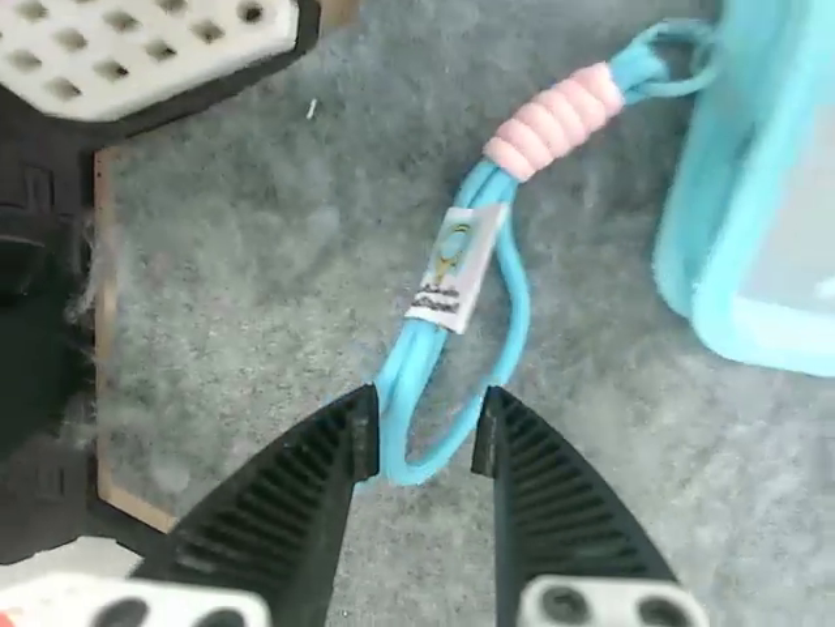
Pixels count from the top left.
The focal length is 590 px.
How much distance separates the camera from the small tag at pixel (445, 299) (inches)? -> 5.7 inches, roughly.
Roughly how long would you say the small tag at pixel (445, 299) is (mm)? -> About 31 millimeters.
